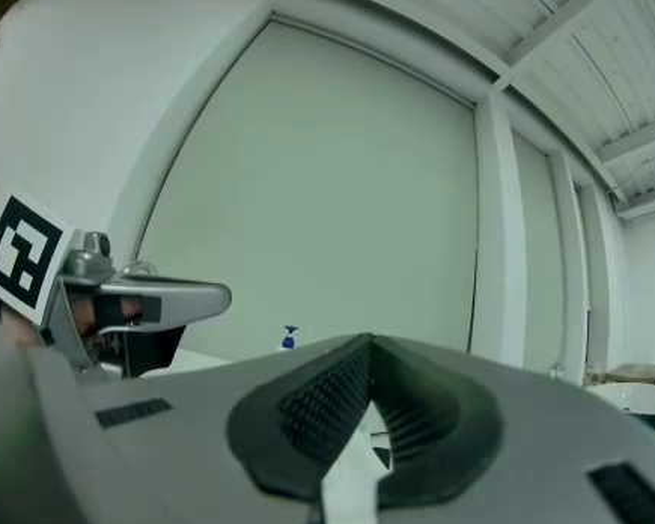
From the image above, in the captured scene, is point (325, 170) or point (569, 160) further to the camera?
point (569, 160)

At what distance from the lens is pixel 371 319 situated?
910mm

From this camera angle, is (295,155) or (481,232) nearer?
(295,155)

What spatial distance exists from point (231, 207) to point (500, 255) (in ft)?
4.00

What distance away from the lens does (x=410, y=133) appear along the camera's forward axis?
103.2cm

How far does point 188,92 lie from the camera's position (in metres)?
0.70

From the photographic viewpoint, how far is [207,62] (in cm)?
69.5

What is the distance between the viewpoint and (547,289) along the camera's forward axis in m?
1.09

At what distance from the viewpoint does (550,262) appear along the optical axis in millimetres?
1130

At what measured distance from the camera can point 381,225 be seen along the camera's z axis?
3.118 feet

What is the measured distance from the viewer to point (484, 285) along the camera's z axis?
3.258 feet

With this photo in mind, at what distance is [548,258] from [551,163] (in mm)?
957

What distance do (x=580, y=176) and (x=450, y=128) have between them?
1.80 meters

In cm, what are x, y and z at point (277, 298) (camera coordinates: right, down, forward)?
(-17.9, 13.3, 83.8)

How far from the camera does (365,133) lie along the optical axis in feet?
3.19

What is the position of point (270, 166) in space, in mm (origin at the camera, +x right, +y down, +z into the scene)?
(-239, -372, 870)

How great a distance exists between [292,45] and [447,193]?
1.20 meters

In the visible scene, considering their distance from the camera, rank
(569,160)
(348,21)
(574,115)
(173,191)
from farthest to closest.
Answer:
(569,160) → (574,115) → (348,21) → (173,191)

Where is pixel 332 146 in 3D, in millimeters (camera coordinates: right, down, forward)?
(5, -505, 932)

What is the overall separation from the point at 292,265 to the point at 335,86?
2.996ft

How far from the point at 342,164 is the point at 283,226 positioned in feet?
1.22

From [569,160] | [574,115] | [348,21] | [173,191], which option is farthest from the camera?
[569,160]

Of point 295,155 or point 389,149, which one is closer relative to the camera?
point 295,155
